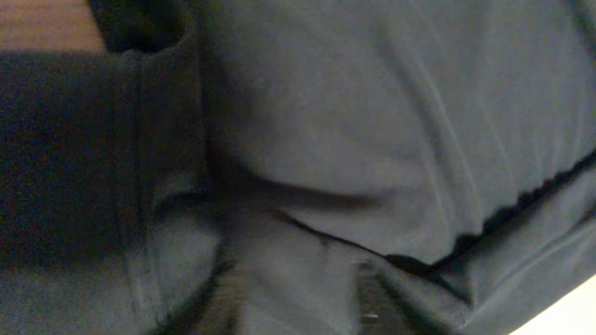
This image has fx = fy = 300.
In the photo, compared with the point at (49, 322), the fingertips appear higher.
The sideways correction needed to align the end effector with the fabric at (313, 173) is 0.8 cm to the right.
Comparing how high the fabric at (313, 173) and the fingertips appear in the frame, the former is higher.
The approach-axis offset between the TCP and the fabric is 8.3 cm.
